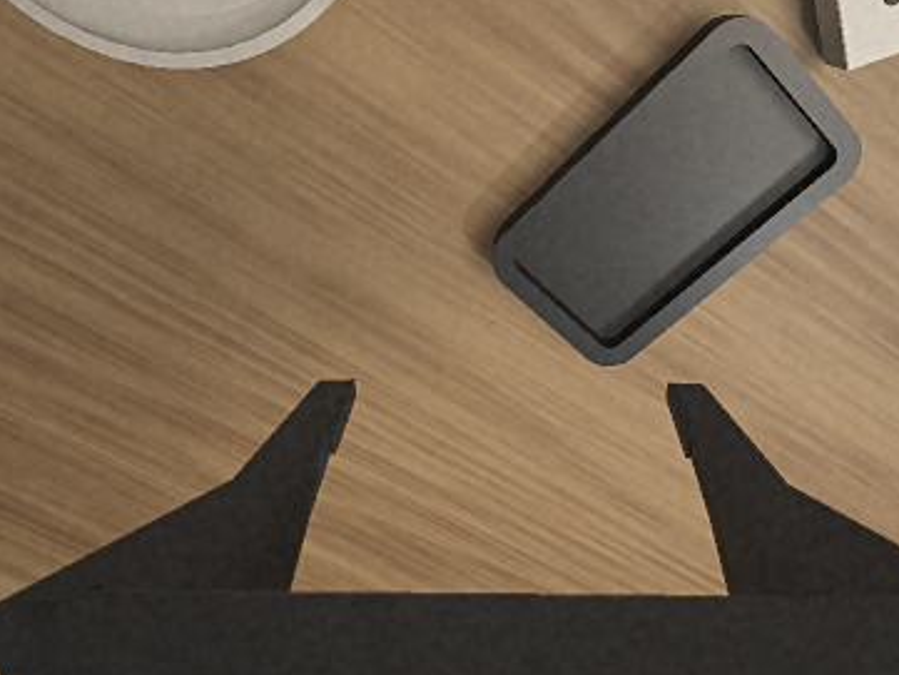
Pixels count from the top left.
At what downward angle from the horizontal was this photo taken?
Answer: 61 degrees.
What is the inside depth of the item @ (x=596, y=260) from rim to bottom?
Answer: 0.3 inches.
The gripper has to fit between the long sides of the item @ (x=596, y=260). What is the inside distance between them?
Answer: 2.1 inches.
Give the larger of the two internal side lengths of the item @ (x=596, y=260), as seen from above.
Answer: 4.0 inches.
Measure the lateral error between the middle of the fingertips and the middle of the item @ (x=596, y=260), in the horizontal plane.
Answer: 2.0 inches.
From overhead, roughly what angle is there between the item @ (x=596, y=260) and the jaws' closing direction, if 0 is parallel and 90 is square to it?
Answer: 46 degrees.
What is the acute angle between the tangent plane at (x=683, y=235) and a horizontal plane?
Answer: 0 degrees.
